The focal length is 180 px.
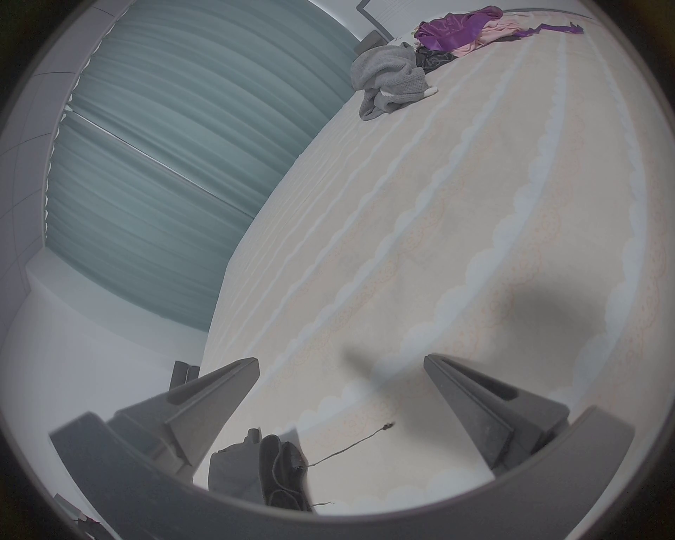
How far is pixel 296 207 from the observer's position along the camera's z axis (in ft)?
1.377

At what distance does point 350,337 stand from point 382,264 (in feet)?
0.209

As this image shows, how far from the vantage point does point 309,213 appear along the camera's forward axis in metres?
0.328

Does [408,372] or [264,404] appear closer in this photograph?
[408,372]

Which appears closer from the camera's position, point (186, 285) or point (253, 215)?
point (253, 215)

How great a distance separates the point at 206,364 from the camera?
52.8cm

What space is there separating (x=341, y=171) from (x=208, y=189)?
139.7 cm

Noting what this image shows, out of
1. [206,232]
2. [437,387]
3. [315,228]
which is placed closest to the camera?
[437,387]

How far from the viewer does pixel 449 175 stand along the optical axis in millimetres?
128

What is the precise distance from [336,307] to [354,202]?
0.136 metres

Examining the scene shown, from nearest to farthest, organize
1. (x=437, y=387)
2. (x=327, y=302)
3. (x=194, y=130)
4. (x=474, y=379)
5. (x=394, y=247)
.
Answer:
(x=474, y=379)
(x=437, y=387)
(x=394, y=247)
(x=327, y=302)
(x=194, y=130)

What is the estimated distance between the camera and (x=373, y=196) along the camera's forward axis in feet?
0.648

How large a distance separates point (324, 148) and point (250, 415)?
2.268 ft

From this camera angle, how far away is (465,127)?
0.131 meters

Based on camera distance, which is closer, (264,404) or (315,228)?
(264,404)

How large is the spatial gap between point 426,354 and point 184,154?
1709mm

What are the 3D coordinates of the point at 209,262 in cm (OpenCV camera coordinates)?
(-120.8, -7.6, 150.1)

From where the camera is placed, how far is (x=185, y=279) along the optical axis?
4.933ft

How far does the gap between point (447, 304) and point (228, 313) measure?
0.587 m

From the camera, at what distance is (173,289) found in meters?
1.508

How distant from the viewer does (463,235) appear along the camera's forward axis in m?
0.103

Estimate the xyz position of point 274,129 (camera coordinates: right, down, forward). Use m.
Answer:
(-0.460, -1.028, 1.090)

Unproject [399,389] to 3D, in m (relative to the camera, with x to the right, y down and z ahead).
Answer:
(0.036, 0.069, 0.092)
